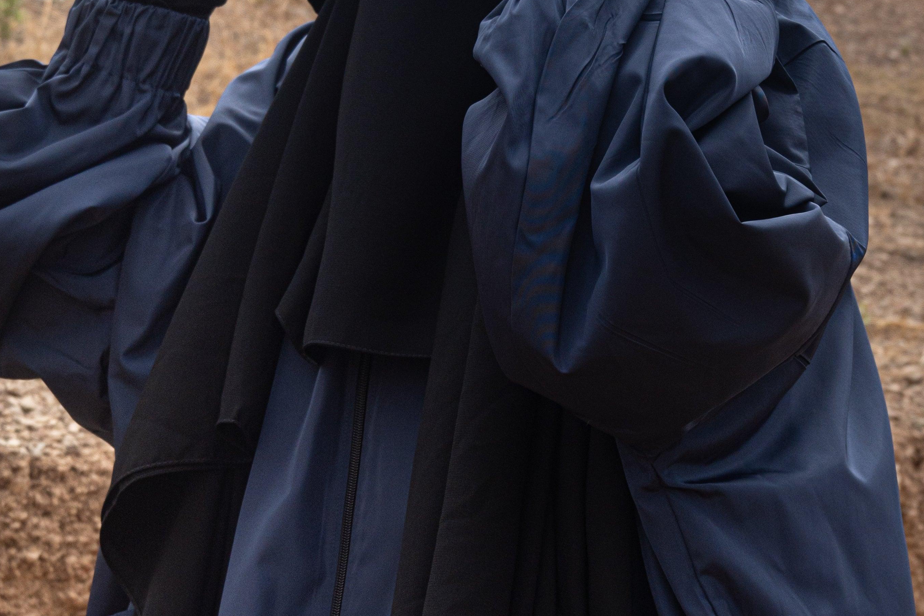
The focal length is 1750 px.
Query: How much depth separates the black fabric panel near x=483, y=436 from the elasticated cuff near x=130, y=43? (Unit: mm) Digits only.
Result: 238
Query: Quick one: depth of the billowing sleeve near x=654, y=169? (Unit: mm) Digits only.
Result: 851
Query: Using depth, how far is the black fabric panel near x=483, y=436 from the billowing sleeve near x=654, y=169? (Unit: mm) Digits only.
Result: 193
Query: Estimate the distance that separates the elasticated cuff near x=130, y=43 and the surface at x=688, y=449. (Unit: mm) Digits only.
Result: 515
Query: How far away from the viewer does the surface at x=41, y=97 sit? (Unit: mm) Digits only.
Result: 1181
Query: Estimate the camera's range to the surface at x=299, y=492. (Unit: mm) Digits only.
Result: 1031
